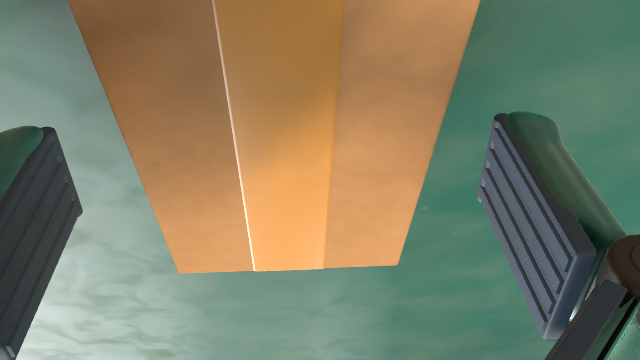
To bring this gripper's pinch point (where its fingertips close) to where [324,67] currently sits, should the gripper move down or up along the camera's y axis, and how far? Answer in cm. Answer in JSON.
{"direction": "up", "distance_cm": 1.8}

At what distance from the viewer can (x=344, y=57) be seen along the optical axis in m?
0.112

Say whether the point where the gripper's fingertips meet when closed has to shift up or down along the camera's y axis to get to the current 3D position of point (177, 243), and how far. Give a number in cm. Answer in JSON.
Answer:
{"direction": "down", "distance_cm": 2.3}

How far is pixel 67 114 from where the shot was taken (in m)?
0.198

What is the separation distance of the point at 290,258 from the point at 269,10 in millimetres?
97

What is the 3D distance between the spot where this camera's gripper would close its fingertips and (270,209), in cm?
2.5

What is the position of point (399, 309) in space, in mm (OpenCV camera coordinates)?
(50, 82, 366)

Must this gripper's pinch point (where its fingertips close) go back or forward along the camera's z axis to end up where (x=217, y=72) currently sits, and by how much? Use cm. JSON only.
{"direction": "back", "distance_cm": 2.2}

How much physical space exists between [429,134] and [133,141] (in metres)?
0.067

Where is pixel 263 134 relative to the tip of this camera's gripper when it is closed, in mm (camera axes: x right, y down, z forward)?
(-3, -6, -6)

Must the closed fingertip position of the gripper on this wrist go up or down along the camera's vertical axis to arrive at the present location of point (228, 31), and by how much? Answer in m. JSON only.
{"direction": "up", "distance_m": 0.023}

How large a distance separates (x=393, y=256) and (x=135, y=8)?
0.115 m

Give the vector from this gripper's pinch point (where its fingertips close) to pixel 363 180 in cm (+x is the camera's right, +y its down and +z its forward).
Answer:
(2.0, 0.5, 1.2)

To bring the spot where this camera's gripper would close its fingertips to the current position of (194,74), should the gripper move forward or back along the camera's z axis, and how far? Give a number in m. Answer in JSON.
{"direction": "back", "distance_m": 0.022}

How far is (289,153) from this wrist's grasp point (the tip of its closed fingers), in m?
0.003

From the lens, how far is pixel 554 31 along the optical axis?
179mm

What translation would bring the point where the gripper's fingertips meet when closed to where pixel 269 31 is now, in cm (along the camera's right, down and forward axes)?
(0.0, -2.3, -3.0)

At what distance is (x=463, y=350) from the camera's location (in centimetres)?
44.3

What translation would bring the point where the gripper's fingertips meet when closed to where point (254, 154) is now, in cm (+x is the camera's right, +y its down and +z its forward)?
(-0.6, -0.2, 0.0)

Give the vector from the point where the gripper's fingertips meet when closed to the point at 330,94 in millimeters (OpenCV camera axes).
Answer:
(11, -13, -15)
